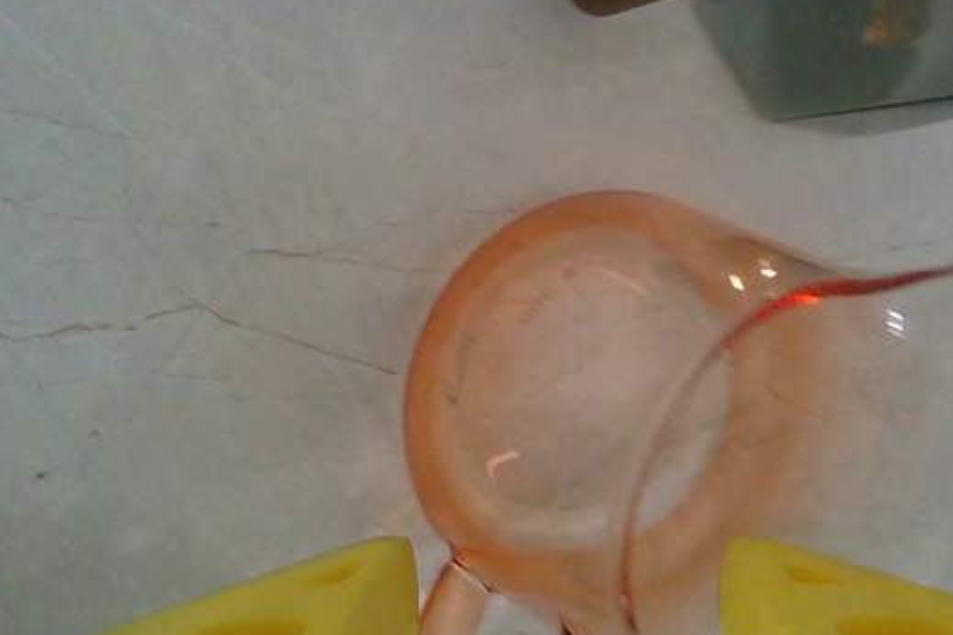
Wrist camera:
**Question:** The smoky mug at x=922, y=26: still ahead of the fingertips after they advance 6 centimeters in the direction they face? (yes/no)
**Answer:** yes

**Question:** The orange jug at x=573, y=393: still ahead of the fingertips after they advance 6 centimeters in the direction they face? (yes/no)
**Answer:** yes

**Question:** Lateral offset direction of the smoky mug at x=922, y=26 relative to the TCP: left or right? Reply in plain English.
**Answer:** Relative to the end effector, the smoky mug at x=922, y=26 falls on the right.

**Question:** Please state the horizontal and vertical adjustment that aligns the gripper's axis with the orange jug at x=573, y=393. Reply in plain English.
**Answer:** To line the gripper up with the orange jug at x=573, y=393 in its own frame, it should move 0.2 centimeters right and 3.2 centimeters down.

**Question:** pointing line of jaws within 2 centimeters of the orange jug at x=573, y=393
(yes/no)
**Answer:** no

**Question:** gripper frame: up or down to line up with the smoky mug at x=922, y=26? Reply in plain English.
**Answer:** In the gripper frame, the vertical direction toward the smoky mug at x=922, y=26 is up.

